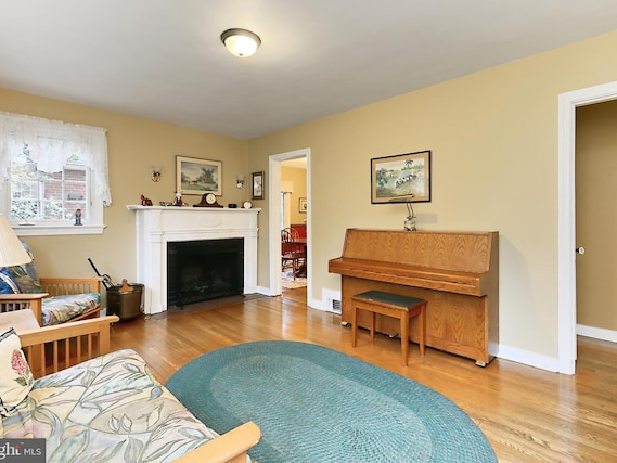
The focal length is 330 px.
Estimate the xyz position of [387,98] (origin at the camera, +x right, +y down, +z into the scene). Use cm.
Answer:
(85, -143, 351)

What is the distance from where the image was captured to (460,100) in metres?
2.96

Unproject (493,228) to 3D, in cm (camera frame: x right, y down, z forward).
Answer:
(160, -3, 278)

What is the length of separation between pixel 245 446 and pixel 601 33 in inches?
128

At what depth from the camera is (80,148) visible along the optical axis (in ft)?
12.4

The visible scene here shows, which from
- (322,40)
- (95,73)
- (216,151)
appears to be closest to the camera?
(322,40)

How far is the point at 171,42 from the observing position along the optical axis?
7.90ft

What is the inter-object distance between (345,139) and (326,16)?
6.29 ft

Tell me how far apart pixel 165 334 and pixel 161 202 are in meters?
1.88

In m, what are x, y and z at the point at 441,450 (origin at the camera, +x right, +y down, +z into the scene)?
(0.67, 1.10, 1.63)

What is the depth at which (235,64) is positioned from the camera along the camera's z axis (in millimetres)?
2743

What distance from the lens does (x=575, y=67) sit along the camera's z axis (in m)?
2.37

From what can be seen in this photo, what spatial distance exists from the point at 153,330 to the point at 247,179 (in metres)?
2.72

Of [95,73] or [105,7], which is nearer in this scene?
[105,7]

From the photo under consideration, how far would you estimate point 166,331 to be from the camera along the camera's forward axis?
11.4 ft

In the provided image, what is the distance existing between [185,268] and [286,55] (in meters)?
3.10

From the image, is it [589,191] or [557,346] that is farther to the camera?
[589,191]

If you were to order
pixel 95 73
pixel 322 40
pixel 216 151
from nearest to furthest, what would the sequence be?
1. pixel 322 40
2. pixel 95 73
3. pixel 216 151

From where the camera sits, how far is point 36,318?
7.56ft

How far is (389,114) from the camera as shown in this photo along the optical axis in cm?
352

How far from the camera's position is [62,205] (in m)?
3.79

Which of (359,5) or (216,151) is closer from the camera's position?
(359,5)

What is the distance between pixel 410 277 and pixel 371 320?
0.74 m
